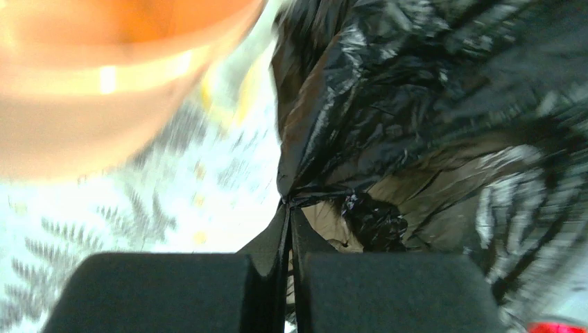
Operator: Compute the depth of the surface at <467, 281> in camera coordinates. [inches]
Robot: About 1.3 in from the camera.
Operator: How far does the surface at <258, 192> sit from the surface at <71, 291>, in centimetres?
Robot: Roughly 36.9 cm.
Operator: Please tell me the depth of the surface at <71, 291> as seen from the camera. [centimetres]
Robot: Estimated at 3.2 cm.
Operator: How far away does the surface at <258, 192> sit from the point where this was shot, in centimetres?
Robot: Estimated at 39.9 cm.
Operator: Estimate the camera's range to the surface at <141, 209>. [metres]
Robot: Around 0.314 m.
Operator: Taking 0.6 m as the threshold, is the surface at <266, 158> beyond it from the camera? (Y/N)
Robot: N
